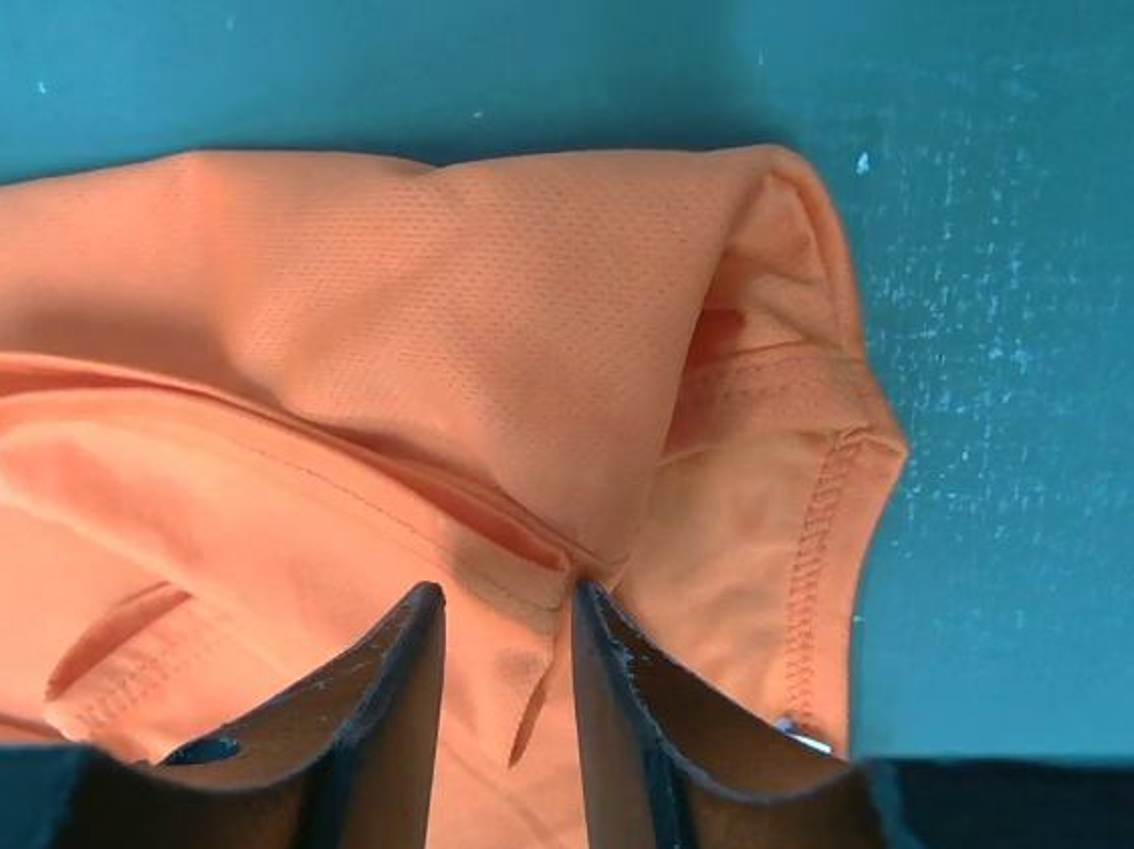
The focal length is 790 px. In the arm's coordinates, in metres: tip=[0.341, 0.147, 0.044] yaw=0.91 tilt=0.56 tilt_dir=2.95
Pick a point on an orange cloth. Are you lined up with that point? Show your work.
Orange cloth: pixel (210, 402)
Where the gripper would land: (506, 597)
Offset right in the picture ≈ -0.062 m
Offset up in the picture ≈ 0.031 m
Picture right, in the arm's axes = (cos(yaw), sin(yaw)) = (cos(0.91), sin(0.91)) = (0.614, 0.790)
Picture up, in the arm's axes = (-sin(yaw), cos(yaw)) = (-0.790, 0.614)
Move = offset right × picture right + offset up × picture up = -0.062 × (0.614, 0.790) + 0.031 × (-0.790, 0.614) = (-0.063, -0.030) m
Target = tip + move = (0.341, 0.147) + (-0.063, -0.030) = (0.278, 0.117) m
Length of the move = √((-0.063)² + (-0.030)²) = 0.070 m
Lined up (within 0.02 m)? 0.070 ≥ 0.02, so no
